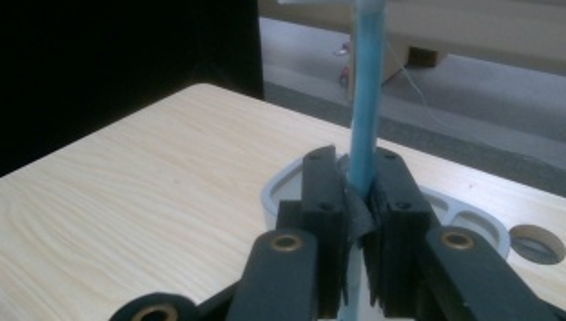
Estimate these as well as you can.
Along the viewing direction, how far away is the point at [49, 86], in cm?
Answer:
roughly 108.7 cm
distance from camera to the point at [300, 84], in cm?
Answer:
roughly 199.7 cm
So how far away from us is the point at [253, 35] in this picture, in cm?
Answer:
roughly 138.7 cm
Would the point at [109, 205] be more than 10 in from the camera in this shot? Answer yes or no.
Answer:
yes
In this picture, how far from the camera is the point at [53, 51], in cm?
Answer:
roughly 106.5 cm
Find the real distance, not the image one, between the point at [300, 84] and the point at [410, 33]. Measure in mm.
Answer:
roughly 707 mm
